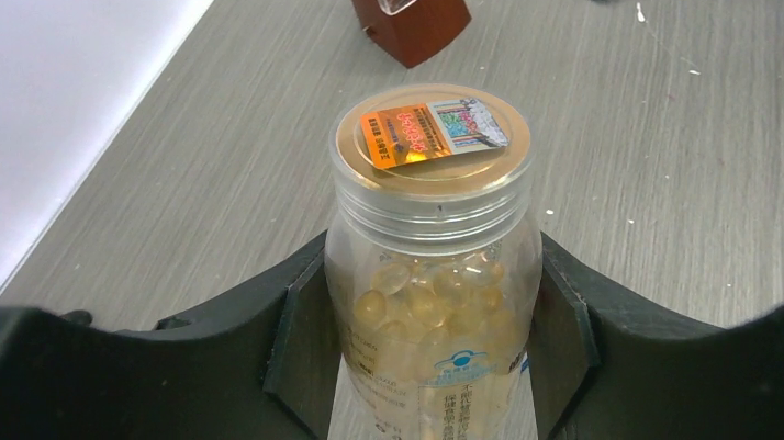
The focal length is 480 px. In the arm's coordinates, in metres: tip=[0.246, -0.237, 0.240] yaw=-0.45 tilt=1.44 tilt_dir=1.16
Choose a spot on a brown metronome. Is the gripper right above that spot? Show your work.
Brown metronome: at (407, 0)
Going straight down, the gripper lands at: (430, 236)
Offset right in the image ≈ -0.068 m
Offset up in the image ≈ 0.323 m
Image right, in the arm's axes = (cos(yaw), sin(yaw)) = (cos(-0.45), sin(-0.45)) = (0.900, -0.435)
Image up, in the arm's axes = (-sin(yaw), cos(yaw)) = (0.435, 0.900)
Move = offset right × image right + offset up × image up = -0.068 × (0.900, -0.435) + 0.323 × (0.435, 0.900) = (0.079, 0.320) m
Target = tip + move = (0.246, -0.237) + (0.079, 0.320) = (0.325, 0.083) m
Distance to move = √(0.079² + 0.320²) = 0.330 m
Lined up (within 0.02 m)? 0.330 ≥ 0.02, so no
